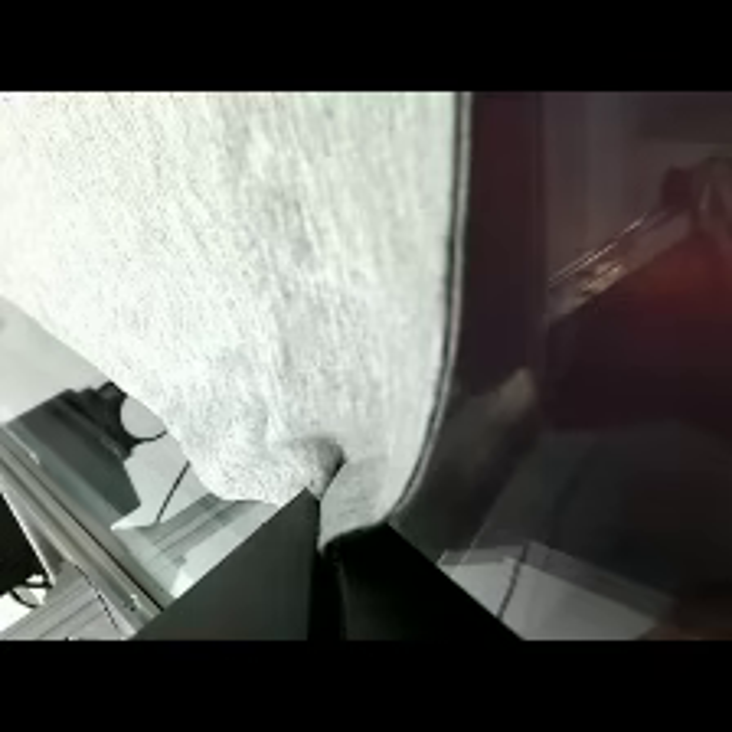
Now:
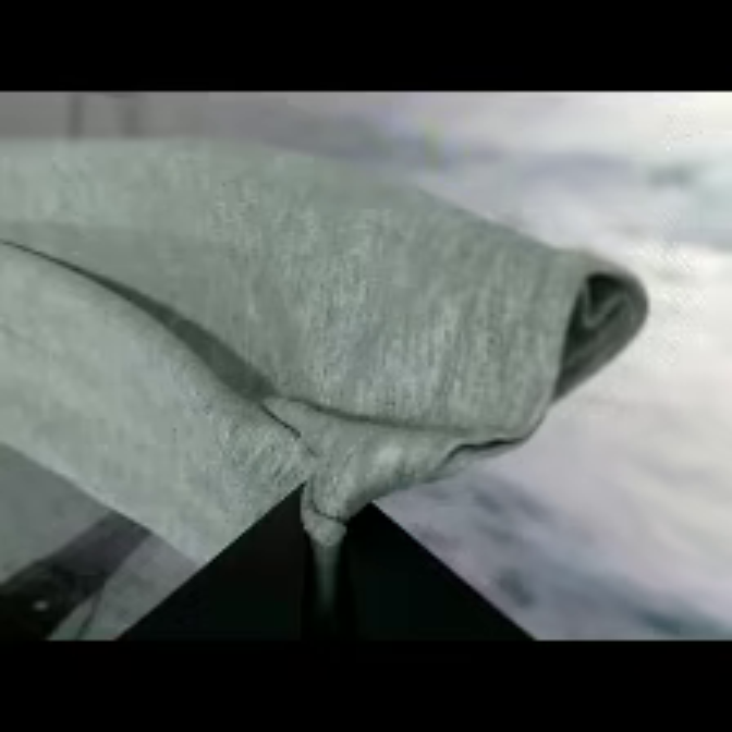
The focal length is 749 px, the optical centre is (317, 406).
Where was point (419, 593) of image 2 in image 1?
on the gripper
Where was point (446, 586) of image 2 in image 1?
on the gripper
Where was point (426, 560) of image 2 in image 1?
on the gripper
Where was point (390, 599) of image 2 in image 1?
on the gripper
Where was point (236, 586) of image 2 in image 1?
on the gripper
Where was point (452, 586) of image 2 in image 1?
on the gripper
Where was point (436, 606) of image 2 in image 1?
on the gripper
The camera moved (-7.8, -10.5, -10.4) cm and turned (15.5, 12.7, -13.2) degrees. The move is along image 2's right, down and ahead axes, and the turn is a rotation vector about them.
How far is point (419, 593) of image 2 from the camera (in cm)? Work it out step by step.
Match in image 1: it moves with the camera, so can't triangulate
Depth ≈ 13.5 cm
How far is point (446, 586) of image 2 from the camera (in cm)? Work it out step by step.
Match in image 1: it moves with the camera, so can't triangulate
Depth ≈ 13.8 cm
